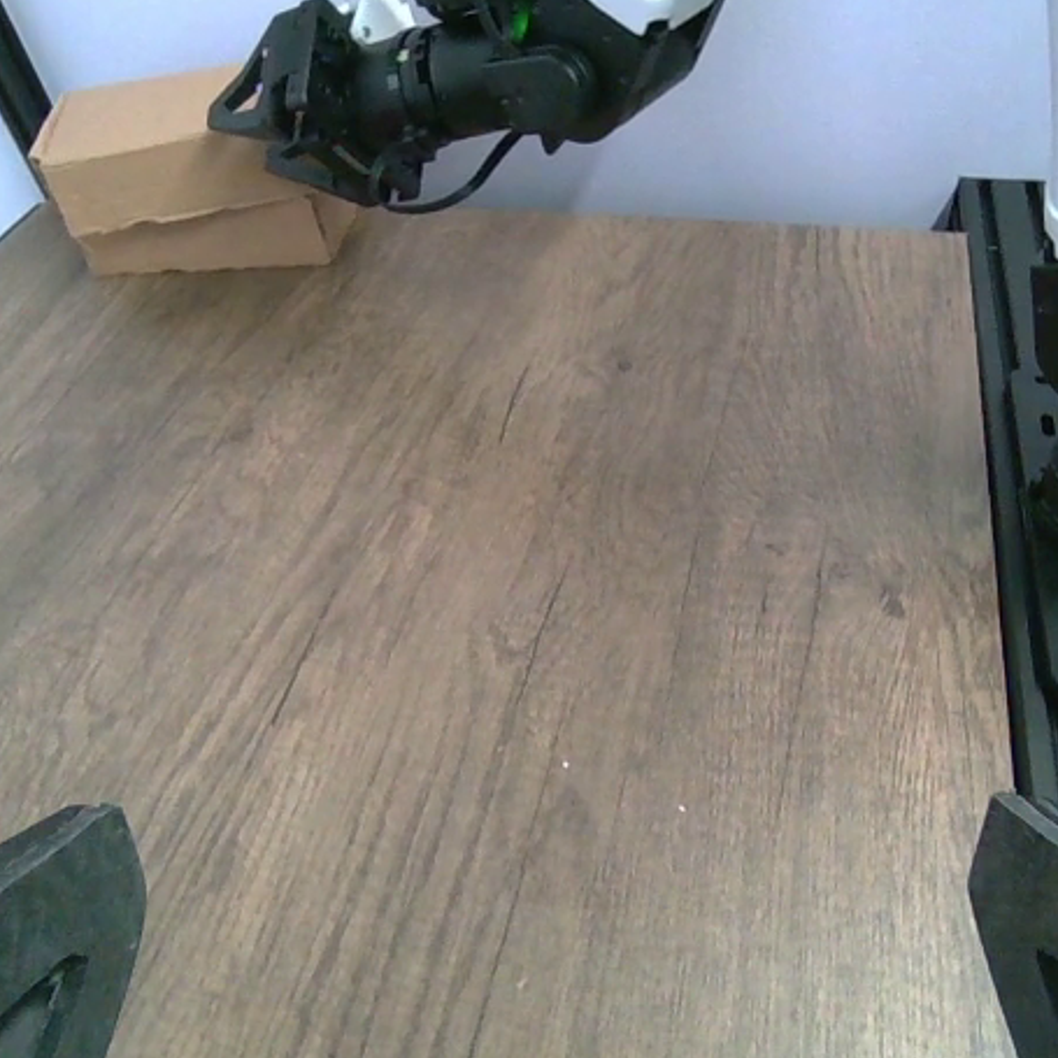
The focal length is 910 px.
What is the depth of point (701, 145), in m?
0.655
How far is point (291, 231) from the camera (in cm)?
59.8
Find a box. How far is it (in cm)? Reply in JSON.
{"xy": [156, 191], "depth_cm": 57.9}
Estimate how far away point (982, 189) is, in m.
0.620
